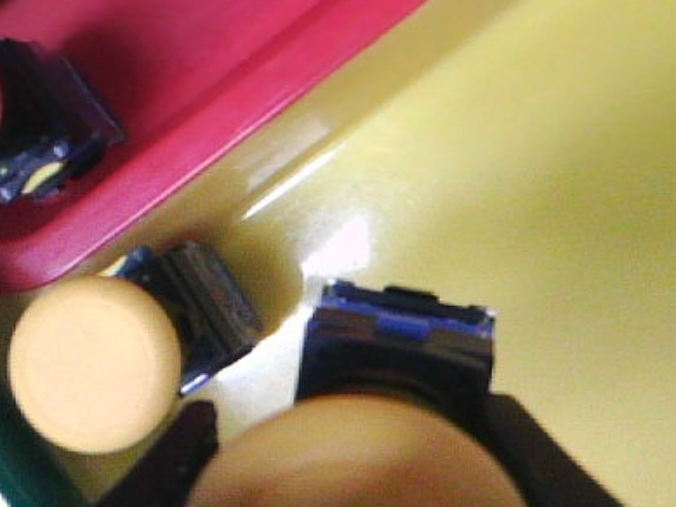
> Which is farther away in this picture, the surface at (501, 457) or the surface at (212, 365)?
The surface at (212, 365)
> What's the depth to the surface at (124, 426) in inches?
7 in
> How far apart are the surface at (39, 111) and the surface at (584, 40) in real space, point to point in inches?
6 in
